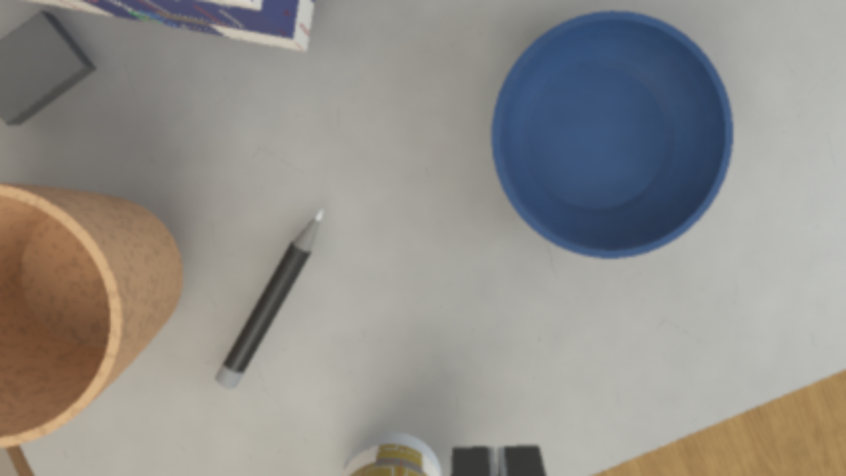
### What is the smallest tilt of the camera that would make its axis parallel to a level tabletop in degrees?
82

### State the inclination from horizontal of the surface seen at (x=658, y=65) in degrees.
49

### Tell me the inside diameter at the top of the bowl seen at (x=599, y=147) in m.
0.121

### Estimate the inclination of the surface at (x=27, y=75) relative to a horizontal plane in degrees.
0

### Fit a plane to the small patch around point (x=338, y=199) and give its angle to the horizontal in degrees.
0

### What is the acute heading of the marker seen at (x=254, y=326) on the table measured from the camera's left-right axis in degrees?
61

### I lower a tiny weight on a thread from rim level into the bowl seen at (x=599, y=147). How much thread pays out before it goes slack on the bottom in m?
0.030

